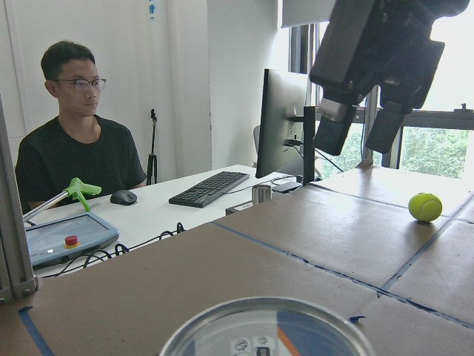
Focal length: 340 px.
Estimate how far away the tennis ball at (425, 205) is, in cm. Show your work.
Physical span ≈ 6.3 cm
Edges: (425, 193), (425, 221)
Apparent span = 221 - 193 = 28 px
Distance from the camera = focal length · physical span / apparent span = 340 · 6.3 / 28 = 76.5 cm
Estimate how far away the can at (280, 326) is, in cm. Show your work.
Physical span ≈ 22.7 cm
Edges: (181, 326), (355, 326)
Apparent span = 355 - 181 = 174 px
Distance from the camera = focal length · physical span / apparent span = 340 · 22.7 / 174 = 44.4 cm
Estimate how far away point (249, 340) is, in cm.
42.7
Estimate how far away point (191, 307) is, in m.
0.493
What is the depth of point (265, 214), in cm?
84.5
